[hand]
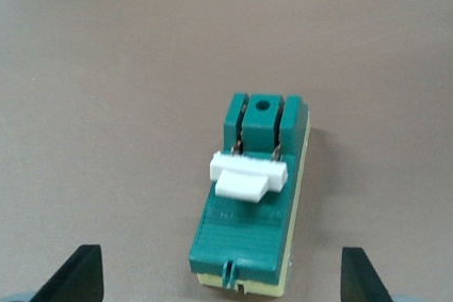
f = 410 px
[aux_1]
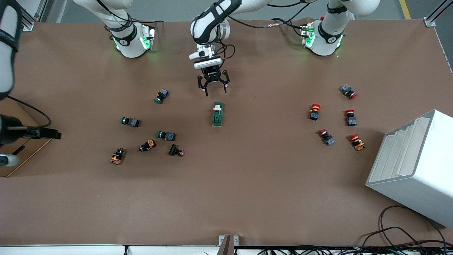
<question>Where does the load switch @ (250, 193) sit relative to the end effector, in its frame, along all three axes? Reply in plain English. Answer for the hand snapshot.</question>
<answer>Looks like 12 mm to the right, 23 mm up and 31 mm forward.</answer>
